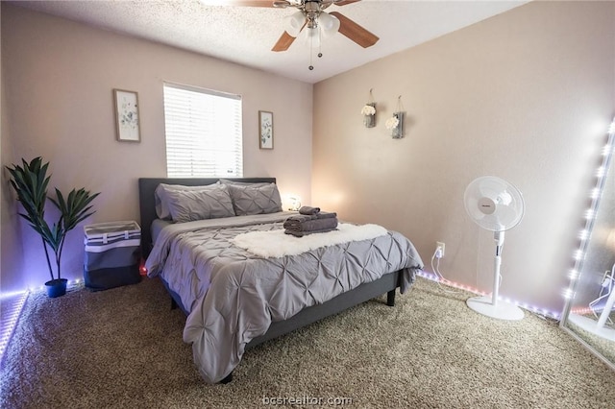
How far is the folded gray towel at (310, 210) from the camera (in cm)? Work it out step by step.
Edge pixels: (298, 210), (320, 210)
Physical size ≈ 17.9 cm
Apparent size = 320 − 298 = 22 px
Focal length ≈ 280 px
Depth = focal length × physical size ÷ apparent size = 280 × 17.9 ÷ 22 = 227.8 cm
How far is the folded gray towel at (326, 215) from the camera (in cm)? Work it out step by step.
Edge pixels: (315, 215), (337, 215)
Physical size ≈ 17.6 cm
Apparent size = 337 − 315 = 22 px
Depth = focal length × physical size ÷ apparent size = 280 × 17.6 ÷ 22 = 224.0 cm
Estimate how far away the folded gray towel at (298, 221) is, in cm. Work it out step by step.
Edge pixels: (284, 221), (314, 219)
Physical size ≈ 22.9 cm
Apparent size = √((314 − 284)² + (221 − 219)²) = 30 px
Depth = focal length × physical size ÷ apparent size = 280 × 22.9 ÷ 30 = 213.7 cm
